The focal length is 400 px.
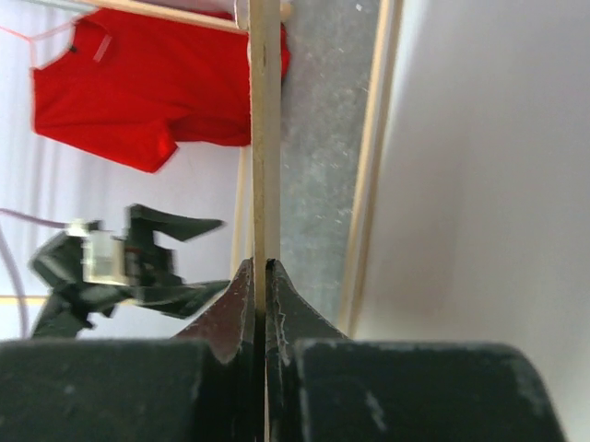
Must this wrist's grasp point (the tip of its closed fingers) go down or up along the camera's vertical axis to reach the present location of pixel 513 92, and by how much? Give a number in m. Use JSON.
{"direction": "up", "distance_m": 0.103}

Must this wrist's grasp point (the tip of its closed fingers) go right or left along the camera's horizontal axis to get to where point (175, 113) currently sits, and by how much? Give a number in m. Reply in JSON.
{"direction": "left", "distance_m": 0.205}

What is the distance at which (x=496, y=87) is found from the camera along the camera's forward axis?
28.8 centimetres

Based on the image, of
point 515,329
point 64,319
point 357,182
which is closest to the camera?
point 515,329

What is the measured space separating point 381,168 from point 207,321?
1.177ft

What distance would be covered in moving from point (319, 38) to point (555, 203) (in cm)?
46.8

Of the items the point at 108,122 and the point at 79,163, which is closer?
the point at 108,122

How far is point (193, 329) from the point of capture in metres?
0.082

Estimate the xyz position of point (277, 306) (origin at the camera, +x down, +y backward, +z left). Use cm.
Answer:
(2.1, -9.6, 0.4)

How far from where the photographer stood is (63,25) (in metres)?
0.783

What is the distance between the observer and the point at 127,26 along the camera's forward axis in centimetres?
77.9

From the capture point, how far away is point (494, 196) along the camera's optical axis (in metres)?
0.283

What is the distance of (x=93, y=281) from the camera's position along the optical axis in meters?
0.435

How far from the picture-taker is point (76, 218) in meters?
0.859

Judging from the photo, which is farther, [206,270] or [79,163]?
[206,270]

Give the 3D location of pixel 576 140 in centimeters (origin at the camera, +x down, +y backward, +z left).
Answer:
(-4.5, -23.3, -15.7)

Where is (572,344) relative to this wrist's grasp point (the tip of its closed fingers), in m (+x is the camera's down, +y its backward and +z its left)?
(0.051, -0.078, -0.164)

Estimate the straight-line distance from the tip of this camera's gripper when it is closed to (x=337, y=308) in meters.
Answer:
0.352

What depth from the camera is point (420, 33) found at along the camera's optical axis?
0.373 m

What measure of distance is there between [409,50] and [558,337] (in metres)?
0.278

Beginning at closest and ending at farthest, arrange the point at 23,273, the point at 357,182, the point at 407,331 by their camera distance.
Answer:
the point at 407,331
the point at 357,182
the point at 23,273

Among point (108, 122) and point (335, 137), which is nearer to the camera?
point (335, 137)

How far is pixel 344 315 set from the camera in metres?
0.462

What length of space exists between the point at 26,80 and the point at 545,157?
909mm

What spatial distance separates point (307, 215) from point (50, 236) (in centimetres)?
60.3

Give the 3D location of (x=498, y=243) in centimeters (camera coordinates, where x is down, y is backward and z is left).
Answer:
(1.5, -27.7, -13.6)

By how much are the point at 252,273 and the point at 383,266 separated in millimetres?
297
